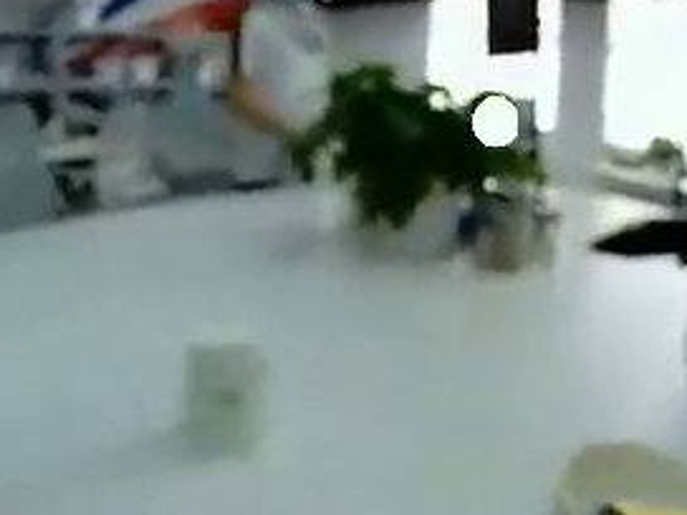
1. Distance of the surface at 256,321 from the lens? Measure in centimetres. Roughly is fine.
58 centimetres
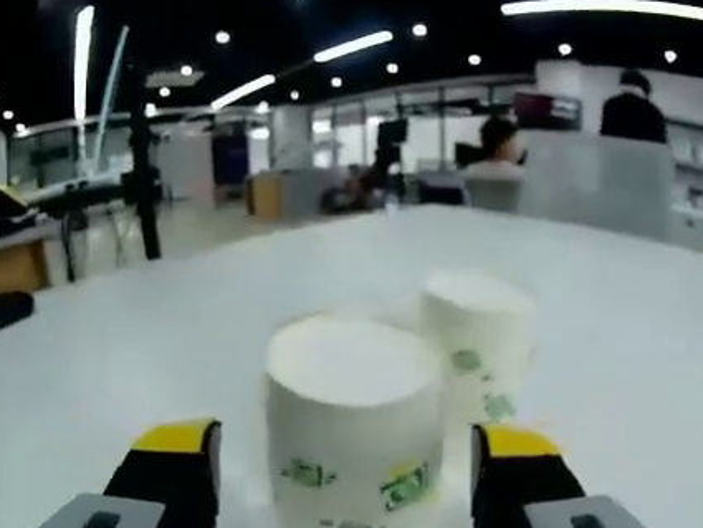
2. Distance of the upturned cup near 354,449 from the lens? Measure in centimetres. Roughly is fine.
8 centimetres
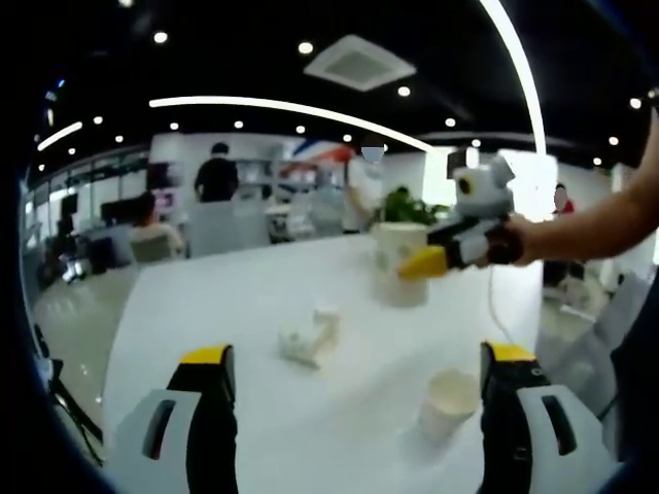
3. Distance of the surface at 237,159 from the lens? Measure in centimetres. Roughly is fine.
415 centimetres
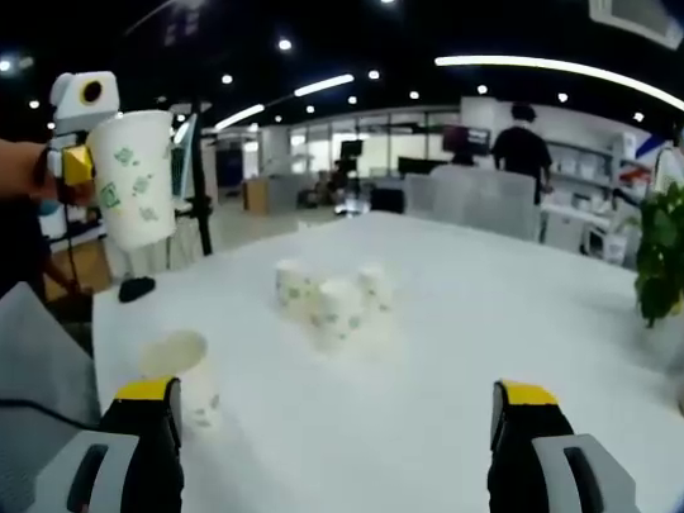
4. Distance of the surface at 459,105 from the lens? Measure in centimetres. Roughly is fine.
452 centimetres
